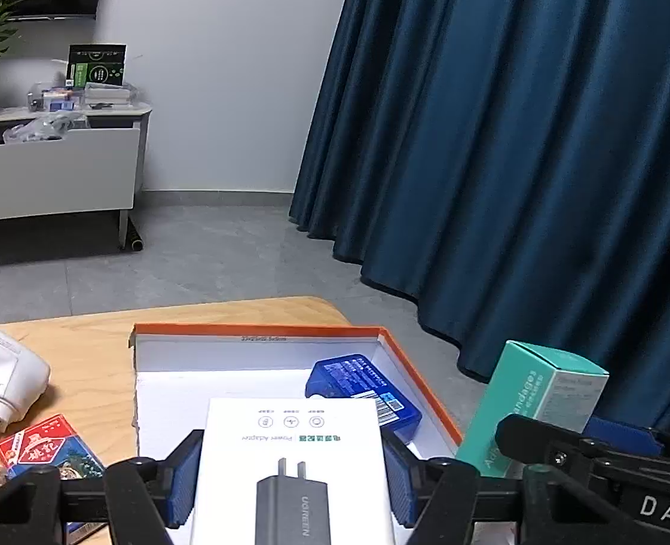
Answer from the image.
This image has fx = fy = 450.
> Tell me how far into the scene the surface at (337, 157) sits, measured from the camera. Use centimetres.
Roughly 164.9 centimetres.
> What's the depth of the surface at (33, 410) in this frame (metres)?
I'd estimate 0.275 metres.
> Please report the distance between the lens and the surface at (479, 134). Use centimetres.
Close to 121.8 centimetres.
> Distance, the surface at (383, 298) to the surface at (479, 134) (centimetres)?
Just about 62.0 centimetres.
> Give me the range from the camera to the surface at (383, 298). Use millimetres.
Looks like 1488 millimetres.
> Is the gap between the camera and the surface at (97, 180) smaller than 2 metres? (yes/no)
yes
